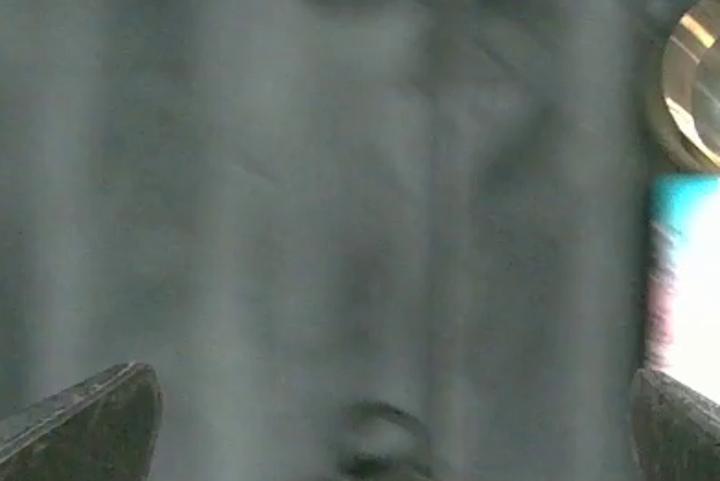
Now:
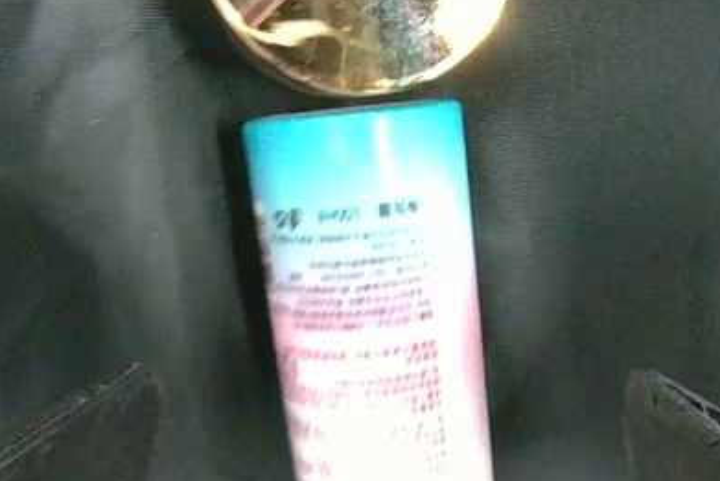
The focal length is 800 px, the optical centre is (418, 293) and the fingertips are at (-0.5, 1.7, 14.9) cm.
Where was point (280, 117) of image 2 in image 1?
[682, 177]
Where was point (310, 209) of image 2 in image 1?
[688, 231]
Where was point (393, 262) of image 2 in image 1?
out of view
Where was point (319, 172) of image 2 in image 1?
[699, 212]
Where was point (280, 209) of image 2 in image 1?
[672, 225]
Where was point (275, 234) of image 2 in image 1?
[666, 240]
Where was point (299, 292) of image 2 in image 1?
[671, 277]
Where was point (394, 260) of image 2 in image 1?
out of view
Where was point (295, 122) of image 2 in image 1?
[690, 182]
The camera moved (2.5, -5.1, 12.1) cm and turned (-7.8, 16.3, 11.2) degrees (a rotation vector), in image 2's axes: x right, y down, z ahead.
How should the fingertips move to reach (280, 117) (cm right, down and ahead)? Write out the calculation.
In image 1: (682, 177)
Lens distortion: small
Without the rotation = (682, 177) rotated by (7.8, -16.3, -11.2) degrees = (414, 44)
Disparity in x = 414 - 280 = 134 px
Pixels from centre = 414 - 418 = -4 px
Depth = (focal length * move right - pixels from centre * move ahead) / disparity = (800 * 2.5 - (-4) * 12.1) / 134 = (2000 - (-48.4)) / 134 = 2048.4 / 134 = 15.3 cm
Right of the camera = (x - centre x) * depth / focal length = (280 - 418) * 15.3 / 800 = -2.6 cm
Down from the camera = (y - centre y) * depth / focal length = (117 - 293) * 15.3 / 800 = -3.4 cm
Offset = (right, down, depth) - fingertips = (-2.6, -3.4, 15.3) - (-0.5, 1.7, 14.9) = (-2.1, -5.1, 0.4) cm
Between the fingers? no
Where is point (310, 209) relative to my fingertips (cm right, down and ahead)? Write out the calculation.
In image 1: (688, 231)
Lens distortion: small
Without the rotation = (688, 231) rotated by (7.8, -16.3, -11.2) degrees = (428, 97)
Disparity in x = 428 - 310 = 118 px
Pixels from centre = 428 - 418 = 10 px
Depth = (focal length * move right - pixels from centre * move ahead) / disparity = (800 * 2.5 - 10 * 12.1) / 118 = (2000 - 121) / 118 = 1879 / 118 = 15.9 cm
Right of the camera = (x - centre x) * depth / focal length = (310 - 418) * 15.9 / 800 = -2.1 cm
Down from the camera = (y - centre y) * depth / focal length = (209 - 293) * 15.9 / 800 = -1.7 cm
Offset = (right, down, depth) - fingertips = (-2.1, -1.7, 15.9) - (-0.5, 1.7, 14.9) = (-1.6, -3.4, 1.0) cm
Between the fingers? no
